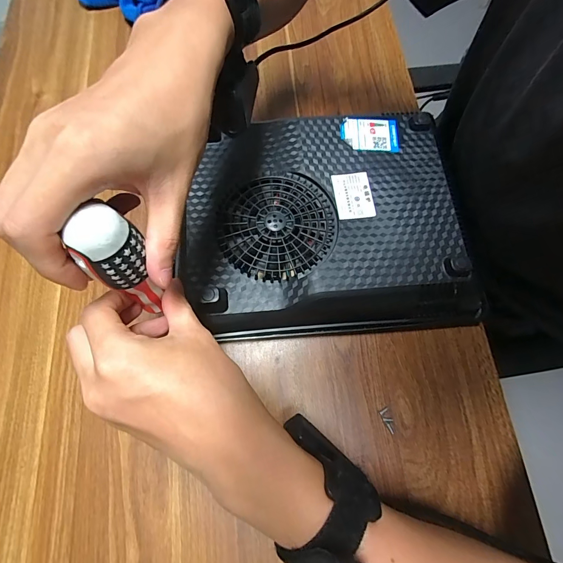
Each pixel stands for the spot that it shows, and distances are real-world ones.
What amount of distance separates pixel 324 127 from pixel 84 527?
0.47 metres

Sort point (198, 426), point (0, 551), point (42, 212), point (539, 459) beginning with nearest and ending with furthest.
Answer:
point (42, 212), point (198, 426), point (0, 551), point (539, 459)

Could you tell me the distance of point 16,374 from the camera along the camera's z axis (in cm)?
33.7

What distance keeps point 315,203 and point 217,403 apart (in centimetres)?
24.4

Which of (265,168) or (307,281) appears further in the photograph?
(265,168)

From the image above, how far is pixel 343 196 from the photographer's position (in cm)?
35.8

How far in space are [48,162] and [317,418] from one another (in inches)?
11.88

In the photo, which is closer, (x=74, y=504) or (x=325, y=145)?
(x=74, y=504)

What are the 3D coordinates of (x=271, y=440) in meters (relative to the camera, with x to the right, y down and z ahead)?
(-0.005, 0.086, 0.178)

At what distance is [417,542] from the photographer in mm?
179

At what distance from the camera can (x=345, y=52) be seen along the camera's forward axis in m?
0.50

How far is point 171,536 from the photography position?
11.68 inches

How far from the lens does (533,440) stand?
1.725 ft

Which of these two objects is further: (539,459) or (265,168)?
(539,459)

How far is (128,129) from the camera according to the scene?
157 mm

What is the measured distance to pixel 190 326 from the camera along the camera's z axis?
0.22 m

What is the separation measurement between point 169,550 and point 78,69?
619 mm

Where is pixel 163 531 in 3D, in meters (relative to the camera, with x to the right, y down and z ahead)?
(-0.106, 0.226, 0.297)

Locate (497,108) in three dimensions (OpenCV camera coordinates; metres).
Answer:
(0.181, -0.145, 0.276)

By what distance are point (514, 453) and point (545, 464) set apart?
0.25m

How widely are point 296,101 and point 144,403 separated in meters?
0.45

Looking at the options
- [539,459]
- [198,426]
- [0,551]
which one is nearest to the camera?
[198,426]

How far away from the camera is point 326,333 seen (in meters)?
0.36
